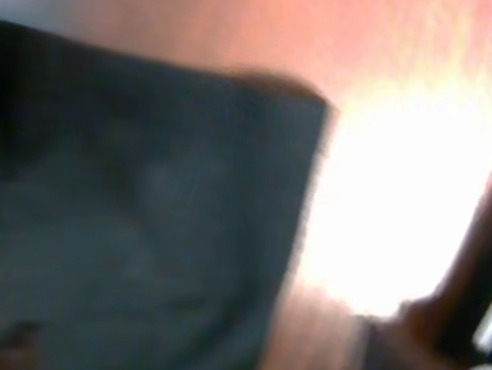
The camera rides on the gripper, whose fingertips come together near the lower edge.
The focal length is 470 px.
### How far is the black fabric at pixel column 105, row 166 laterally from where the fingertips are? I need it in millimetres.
Left: 35 mm

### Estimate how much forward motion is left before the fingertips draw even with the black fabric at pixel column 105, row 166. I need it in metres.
0.093 m

